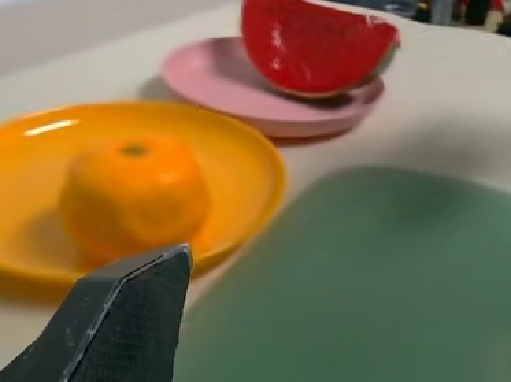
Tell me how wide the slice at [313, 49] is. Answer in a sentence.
For the slice at [313, 49], the width is 3.1 inches.
